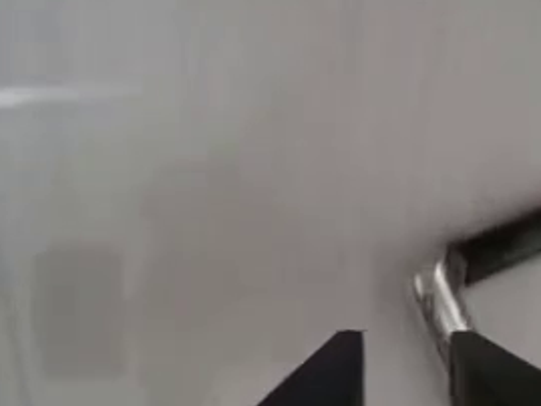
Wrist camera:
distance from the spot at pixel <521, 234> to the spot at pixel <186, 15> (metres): 0.108
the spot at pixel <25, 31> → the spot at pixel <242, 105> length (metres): 0.057
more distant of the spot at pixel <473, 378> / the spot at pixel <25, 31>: spot at pixel <25, 31>
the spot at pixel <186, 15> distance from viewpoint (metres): 0.180
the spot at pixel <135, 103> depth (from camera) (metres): 0.178
